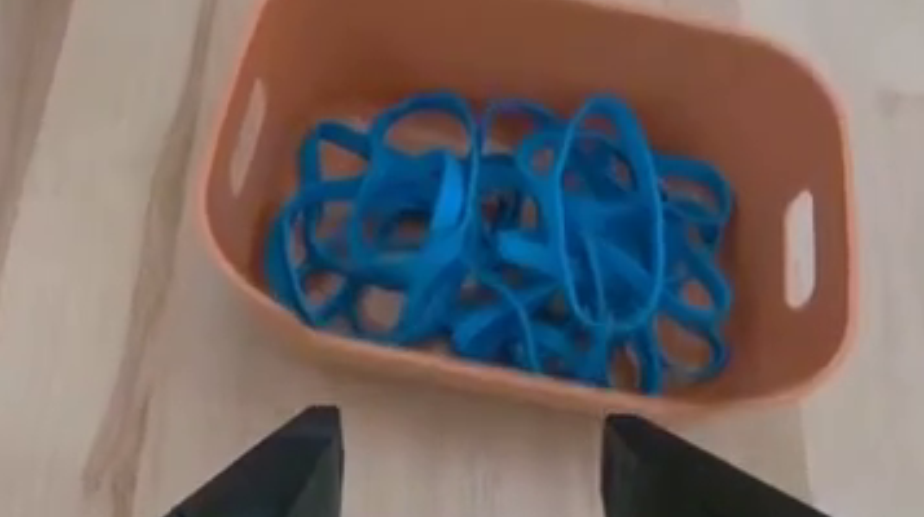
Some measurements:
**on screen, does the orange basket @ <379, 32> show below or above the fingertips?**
above

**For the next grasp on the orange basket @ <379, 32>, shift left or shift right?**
left

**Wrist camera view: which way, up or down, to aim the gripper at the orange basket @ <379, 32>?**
up

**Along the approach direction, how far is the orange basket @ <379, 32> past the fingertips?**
around 15 cm

